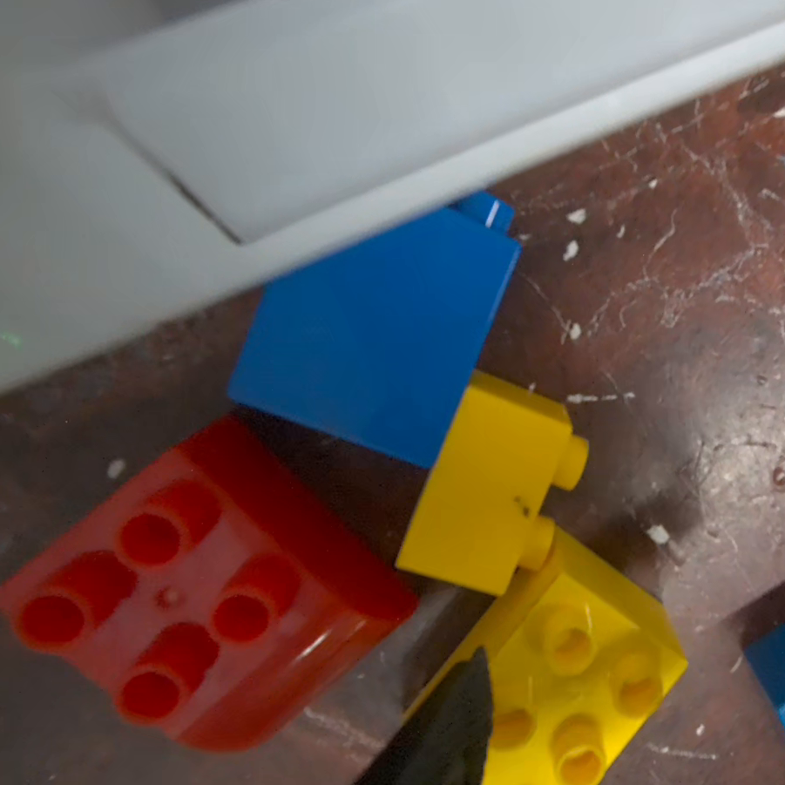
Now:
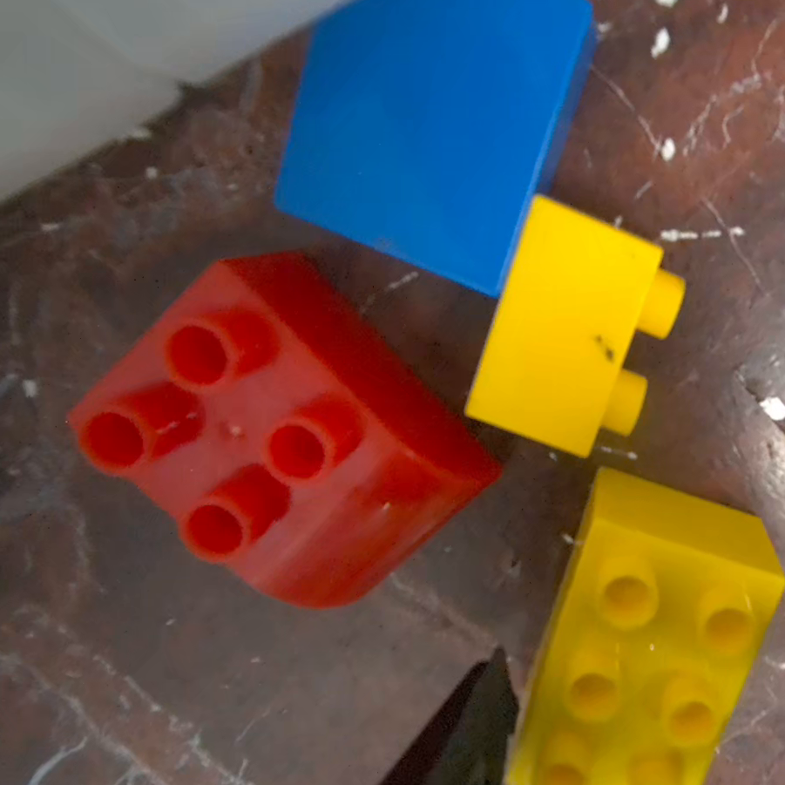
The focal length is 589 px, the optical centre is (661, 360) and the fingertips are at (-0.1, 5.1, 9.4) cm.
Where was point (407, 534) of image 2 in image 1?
[327, 673]
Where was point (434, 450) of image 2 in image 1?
[360, 599]
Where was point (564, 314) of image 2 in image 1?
[488, 480]
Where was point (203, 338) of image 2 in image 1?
[157, 524]
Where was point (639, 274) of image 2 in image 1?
[554, 442]
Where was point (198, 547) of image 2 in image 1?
[128, 714]
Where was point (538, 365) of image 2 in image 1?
[464, 523]
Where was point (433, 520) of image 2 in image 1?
[351, 658]
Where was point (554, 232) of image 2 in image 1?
[481, 412]
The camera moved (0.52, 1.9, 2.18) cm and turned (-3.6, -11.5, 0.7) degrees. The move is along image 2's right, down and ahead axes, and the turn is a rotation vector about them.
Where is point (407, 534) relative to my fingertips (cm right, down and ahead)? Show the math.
In image 1: (327, 673)
Lens distortion: small
Without the rotation = (327, 673) rotated by (3.6, 11.5, -0.7) degrees = (479, 606)
Shift in x = 479 - 407 = 72 px
Pixels from centre = 479 - 661 = -182 px
Depth = (focal length · move right - pixels from centre · move ahead) / shift = (589 · 0.52 - (-182) · 2.18) / 72 = (306.28 - (-396.76)) / 72 = 703.04 / 72 = 9.8 cm
Right of the camera ≈ -4.2 cm
Down from the camera ≈ 2.7 cm
From the fingertips = (right, down, depth) - fingertips = (-4.2, 2.7, 9.8) - (-0.1, 5.1, 9.4) = (-4.1, -2.4, 0.4) cm
Between the fingers? no
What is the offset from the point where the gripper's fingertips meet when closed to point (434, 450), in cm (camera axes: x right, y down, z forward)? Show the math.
In image 1: (360, 599)
Lens distortion: small, but non-square pixels can throw off triangulation
Estimated depth ≈ 8.9 cm
Right of the camera = (x - centre x) · depth / focal length = (434 - 661) · 8.9 / 589 = -3.4 cm
Down from the camera = (y - centre y) · depth / focal length = (450 - 360) · 8.9 / 589 = 1.4 cm
From the fingertips = (right, down, depth) - fingertips = (-3.4, 1.4, 8.9) - (-0.1, 5.1, 9.4) = (-3.3, -3.7, -0.5) cm
Between the fingers? no
